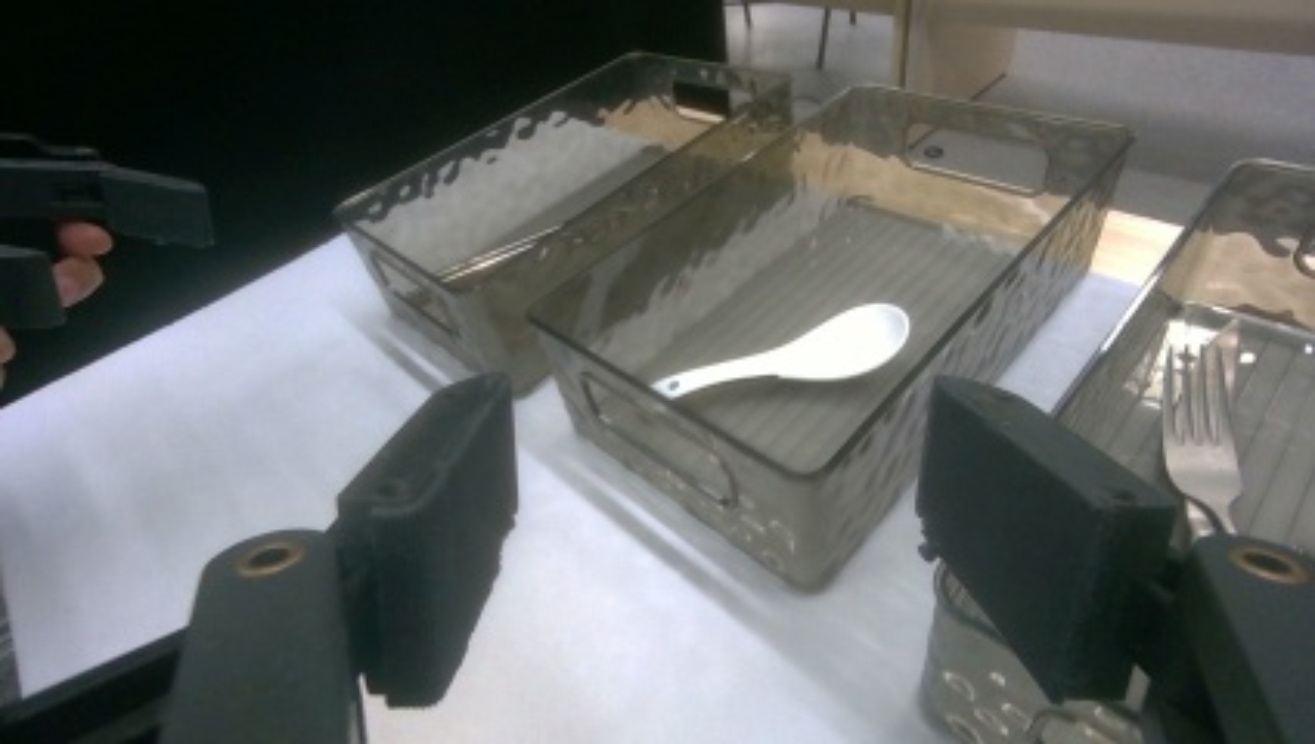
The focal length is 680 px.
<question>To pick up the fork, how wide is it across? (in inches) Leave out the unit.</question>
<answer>1.1</answer>
